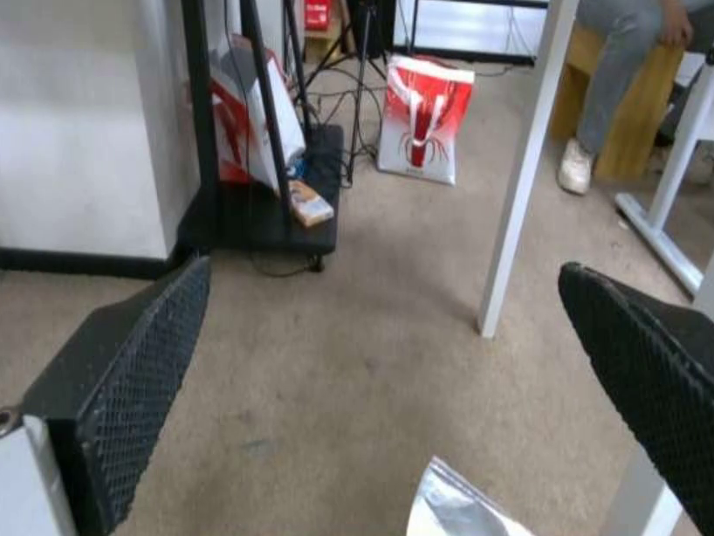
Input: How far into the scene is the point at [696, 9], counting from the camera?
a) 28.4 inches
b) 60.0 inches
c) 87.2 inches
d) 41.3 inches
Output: b
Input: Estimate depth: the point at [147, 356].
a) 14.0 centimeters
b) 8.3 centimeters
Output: b
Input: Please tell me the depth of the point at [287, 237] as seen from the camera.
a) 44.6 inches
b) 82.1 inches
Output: a
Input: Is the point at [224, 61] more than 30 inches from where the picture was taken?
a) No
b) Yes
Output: b
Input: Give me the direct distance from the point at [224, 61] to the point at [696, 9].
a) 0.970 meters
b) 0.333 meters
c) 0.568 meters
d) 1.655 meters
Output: d
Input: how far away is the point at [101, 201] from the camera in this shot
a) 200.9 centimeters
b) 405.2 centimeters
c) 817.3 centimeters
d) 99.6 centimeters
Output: d
